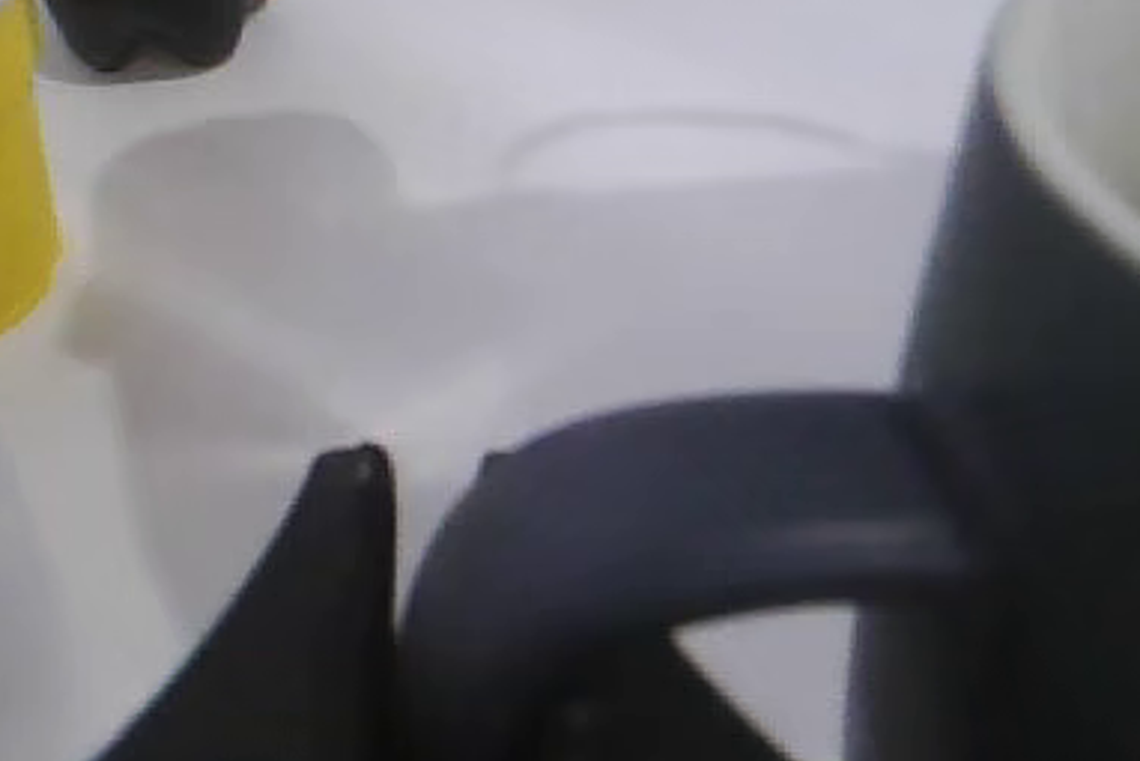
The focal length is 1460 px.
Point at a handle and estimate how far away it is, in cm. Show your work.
Location: (646, 520)
Edge pixels: (413, 738), (906, 406)
Size in the image = sqrt((906 - 413)^2 + (738 - 406)^2) = 594 px
Actual size ≈ 3.4 cm
Distance from the camera = focal length * actual size / size in the image = 1460 * 3.4 / 594 = 8.4 cm
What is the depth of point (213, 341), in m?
0.293
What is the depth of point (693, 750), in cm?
7.6
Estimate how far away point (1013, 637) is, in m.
0.078
